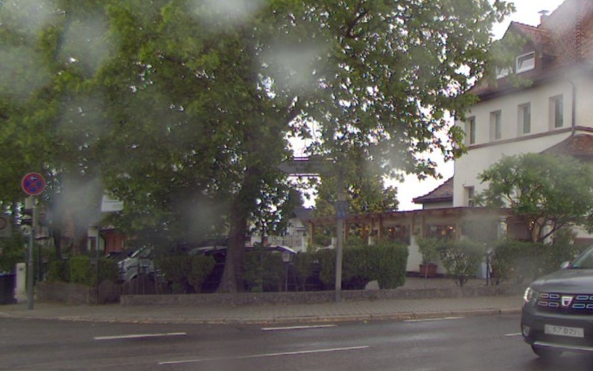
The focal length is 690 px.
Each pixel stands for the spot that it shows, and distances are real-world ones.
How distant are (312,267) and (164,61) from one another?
22.8 feet

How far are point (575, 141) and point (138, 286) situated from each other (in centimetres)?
1832

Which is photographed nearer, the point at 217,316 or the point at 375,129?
the point at 217,316

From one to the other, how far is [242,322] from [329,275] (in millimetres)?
4747

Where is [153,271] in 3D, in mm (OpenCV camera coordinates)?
(-3880, 2244, 18970)

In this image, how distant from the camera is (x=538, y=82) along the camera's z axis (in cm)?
3110

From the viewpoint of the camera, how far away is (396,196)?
58.0 metres

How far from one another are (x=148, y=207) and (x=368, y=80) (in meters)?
5.75

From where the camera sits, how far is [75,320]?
14.1m

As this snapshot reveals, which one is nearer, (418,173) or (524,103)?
(418,173)

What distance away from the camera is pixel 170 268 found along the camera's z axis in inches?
713

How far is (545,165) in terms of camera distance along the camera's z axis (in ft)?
59.0

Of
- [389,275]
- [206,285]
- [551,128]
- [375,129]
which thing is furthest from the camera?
[551,128]

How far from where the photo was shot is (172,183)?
57.2ft

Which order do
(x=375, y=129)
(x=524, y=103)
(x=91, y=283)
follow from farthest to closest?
1. (x=524, y=103)
2. (x=91, y=283)
3. (x=375, y=129)

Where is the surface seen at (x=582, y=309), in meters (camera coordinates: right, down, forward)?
(3.04, 1.26, 7.06)

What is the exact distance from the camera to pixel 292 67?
489 inches

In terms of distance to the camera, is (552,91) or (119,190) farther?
(552,91)

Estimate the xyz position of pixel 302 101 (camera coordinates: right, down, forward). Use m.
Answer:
(0.14, -1.70, 14.78)

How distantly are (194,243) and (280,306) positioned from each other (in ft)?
11.6

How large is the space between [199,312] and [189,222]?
304 cm

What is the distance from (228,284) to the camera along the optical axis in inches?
693

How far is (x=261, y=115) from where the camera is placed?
564 inches
